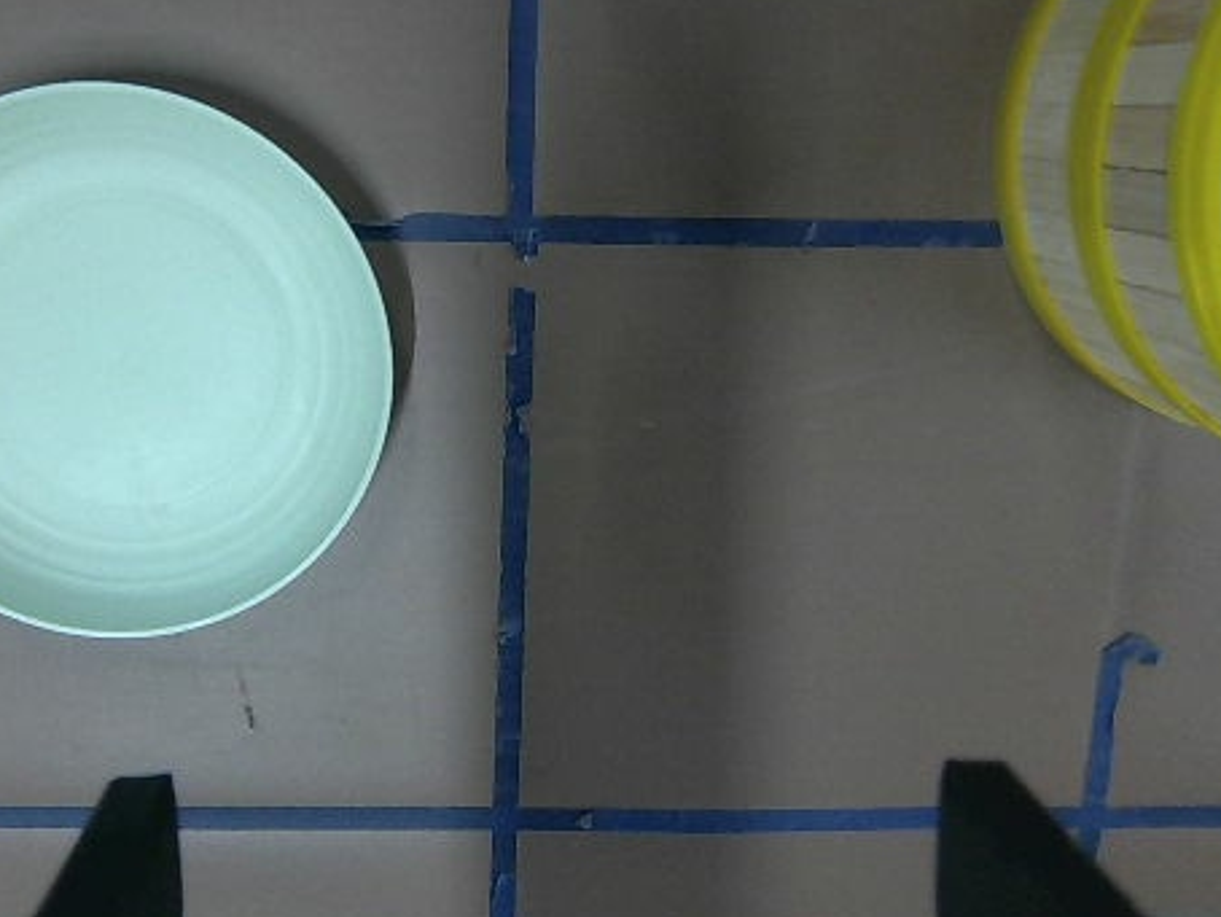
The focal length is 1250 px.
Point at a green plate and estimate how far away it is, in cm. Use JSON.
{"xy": [108, 350], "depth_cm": 46.2}
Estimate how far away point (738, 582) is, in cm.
49.1
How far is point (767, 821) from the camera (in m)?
0.51
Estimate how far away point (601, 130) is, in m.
0.45
